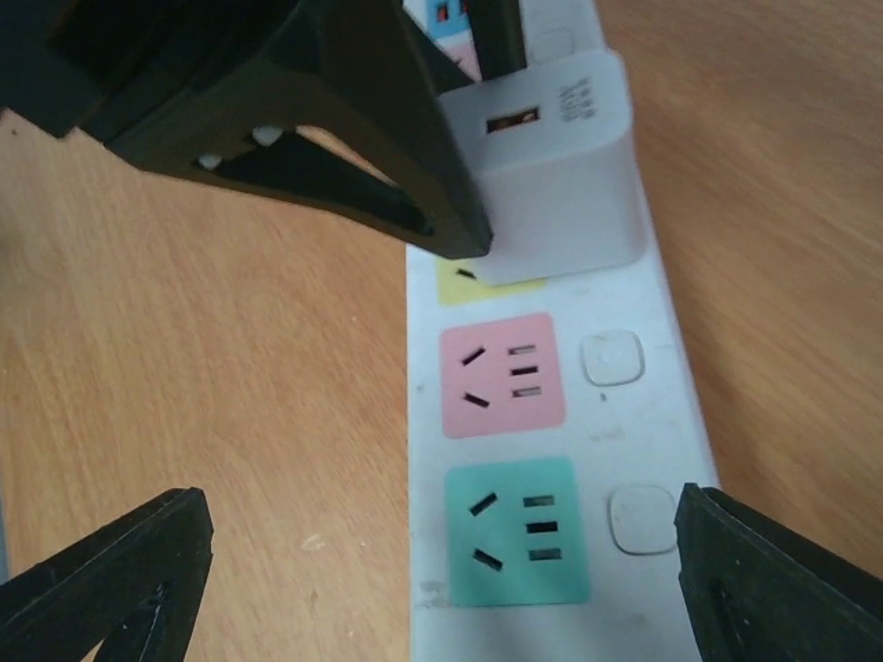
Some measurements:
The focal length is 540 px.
[request] Would a sleeve tailored to the white square button at [611, 352] be too loose on the plug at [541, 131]?
A) no
B) yes
[reply] A)
[request] Suppose a drawer is sized exactly for the plug. Could the white square button at [611, 352] go in it?
A) yes
B) no
[reply] A)
[request] Should the operator aim the camera further left or right to frame the white square button at [611, 352] in the middle?
A) right
B) left
[reply] A)
